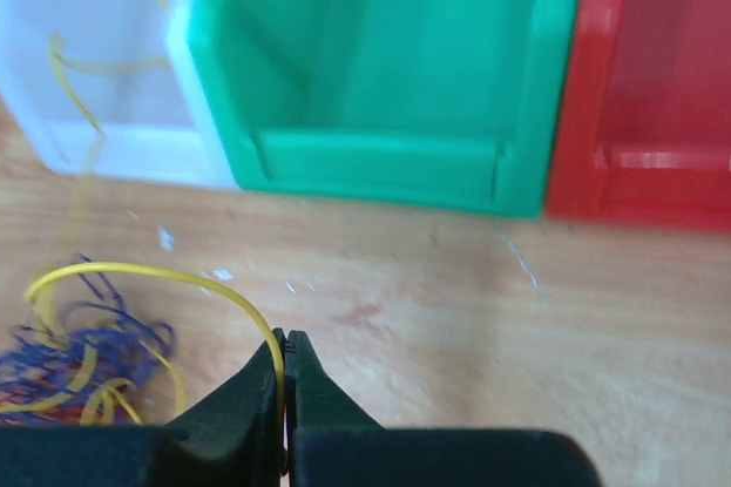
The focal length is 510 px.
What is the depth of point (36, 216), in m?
0.312
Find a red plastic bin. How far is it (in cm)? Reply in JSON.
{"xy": [685, 132], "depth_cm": 17.9}
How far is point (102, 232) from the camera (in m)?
0.289
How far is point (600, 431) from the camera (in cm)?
18.3
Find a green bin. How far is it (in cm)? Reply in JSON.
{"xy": [385, 99], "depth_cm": 22.7}
